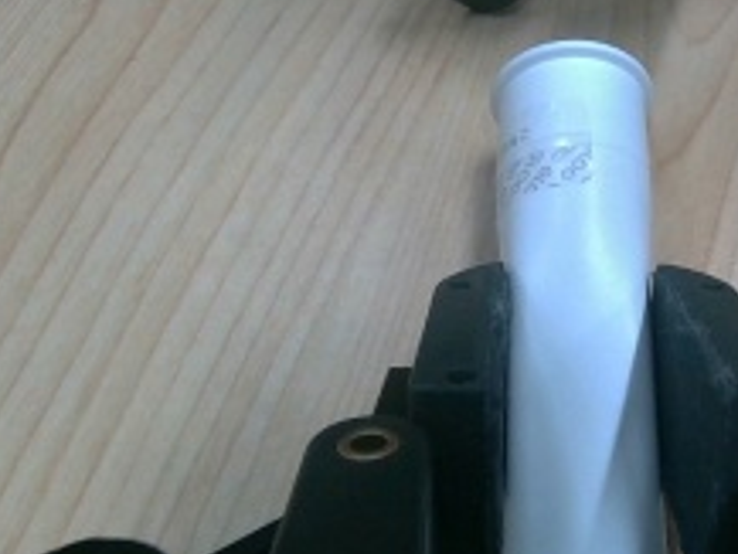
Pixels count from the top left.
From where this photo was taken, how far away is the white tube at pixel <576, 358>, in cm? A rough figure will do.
approximately 9 cm
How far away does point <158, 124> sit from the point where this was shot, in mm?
approximately 157 mm
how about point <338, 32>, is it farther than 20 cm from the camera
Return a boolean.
false
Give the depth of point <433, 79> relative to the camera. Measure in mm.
approximately 148 mm
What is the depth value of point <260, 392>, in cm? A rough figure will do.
approximately 12 cm
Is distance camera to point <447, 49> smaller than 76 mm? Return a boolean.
false
